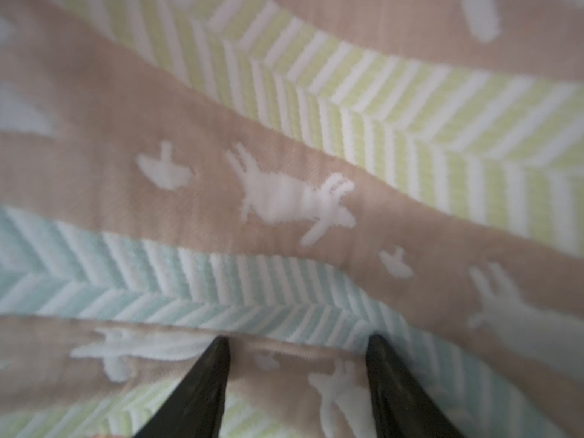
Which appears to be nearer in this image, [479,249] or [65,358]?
[479,249]

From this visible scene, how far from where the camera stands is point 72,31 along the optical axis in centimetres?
6.7

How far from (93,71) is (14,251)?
51mm

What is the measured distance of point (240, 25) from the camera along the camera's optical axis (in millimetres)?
66

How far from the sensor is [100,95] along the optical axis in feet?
0.235

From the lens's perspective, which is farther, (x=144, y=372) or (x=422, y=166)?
(x=144, y=372)

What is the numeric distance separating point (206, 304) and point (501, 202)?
0.299 ft

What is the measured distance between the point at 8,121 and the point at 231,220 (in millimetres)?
62

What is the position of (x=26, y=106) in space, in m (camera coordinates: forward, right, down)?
(0.069, -0.071, -0.028)

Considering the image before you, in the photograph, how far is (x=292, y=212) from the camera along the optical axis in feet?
0.266

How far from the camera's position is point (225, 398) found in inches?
3.64

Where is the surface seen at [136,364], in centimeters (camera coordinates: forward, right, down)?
(9.4, -5.6, 4.9)

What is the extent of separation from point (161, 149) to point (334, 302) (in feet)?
0.237

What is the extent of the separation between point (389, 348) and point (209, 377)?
0.058 metres

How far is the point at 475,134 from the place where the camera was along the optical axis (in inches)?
2.36

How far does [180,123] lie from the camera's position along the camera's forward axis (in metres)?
0.075

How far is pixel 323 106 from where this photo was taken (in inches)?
2.79

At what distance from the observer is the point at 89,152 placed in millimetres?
73

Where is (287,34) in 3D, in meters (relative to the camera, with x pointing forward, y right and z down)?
(0.066, -0.001, -0.046)

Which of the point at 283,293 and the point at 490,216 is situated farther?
the point at 283,293

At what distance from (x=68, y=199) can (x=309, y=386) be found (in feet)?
0.316
